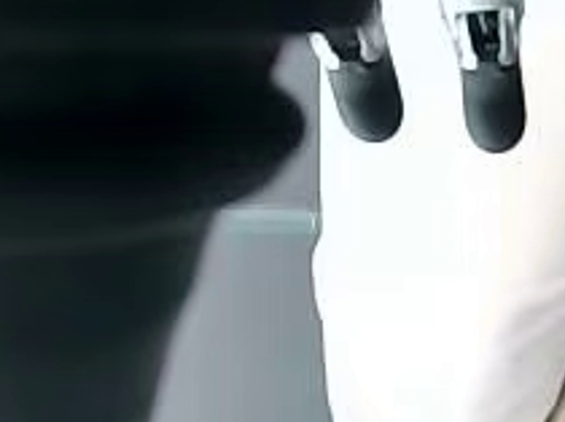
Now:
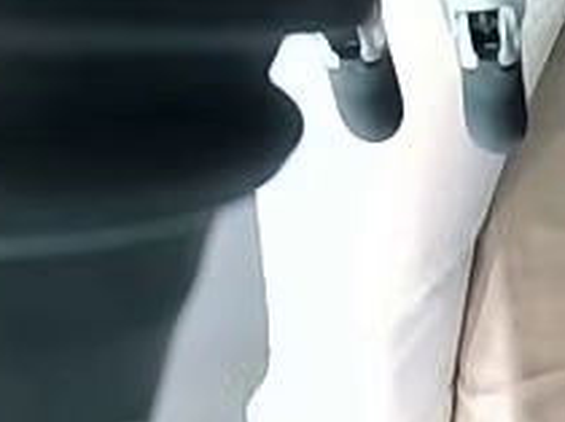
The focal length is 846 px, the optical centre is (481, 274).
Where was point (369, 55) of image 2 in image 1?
on the gripper
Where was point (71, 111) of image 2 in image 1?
on the gripper
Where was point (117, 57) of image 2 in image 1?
on the gripper
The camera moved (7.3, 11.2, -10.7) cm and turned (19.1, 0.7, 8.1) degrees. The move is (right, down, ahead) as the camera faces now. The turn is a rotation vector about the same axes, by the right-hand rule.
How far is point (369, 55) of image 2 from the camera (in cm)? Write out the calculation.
Match in image 1: it moves with the camera, so can't triangulate
Estimated depth ≈ 15.0 cm
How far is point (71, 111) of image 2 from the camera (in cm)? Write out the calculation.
Match in image 1: it moves with the camera, so can't triangulate
Estimated depth ≈ 5.8 cm
